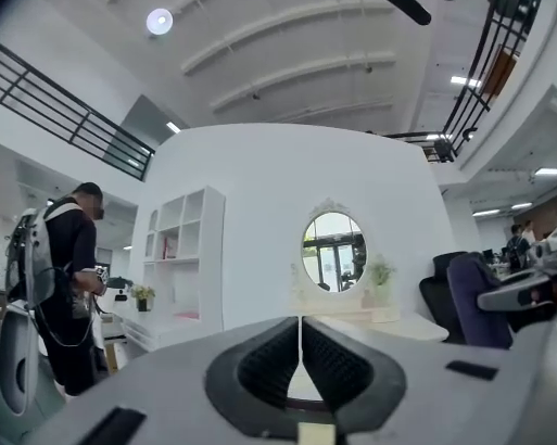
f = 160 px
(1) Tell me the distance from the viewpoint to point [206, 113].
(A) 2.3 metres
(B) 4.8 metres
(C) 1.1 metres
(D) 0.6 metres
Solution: (B) 4.8 metres
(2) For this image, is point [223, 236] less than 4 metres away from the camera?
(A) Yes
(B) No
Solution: (A) Yes
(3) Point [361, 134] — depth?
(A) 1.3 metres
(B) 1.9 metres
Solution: (A) 1.3 metres
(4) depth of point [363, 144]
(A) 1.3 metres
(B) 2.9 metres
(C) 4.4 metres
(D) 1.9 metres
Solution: (A) 1.3 metres
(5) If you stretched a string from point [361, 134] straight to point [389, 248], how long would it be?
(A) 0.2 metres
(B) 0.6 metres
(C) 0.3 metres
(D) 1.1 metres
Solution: (D) 1.1 metres
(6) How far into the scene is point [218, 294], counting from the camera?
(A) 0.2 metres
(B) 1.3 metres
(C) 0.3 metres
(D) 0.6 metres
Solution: (B) 1.3 metres
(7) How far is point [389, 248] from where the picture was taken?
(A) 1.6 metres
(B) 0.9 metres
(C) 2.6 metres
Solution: (B) 0.9 metres
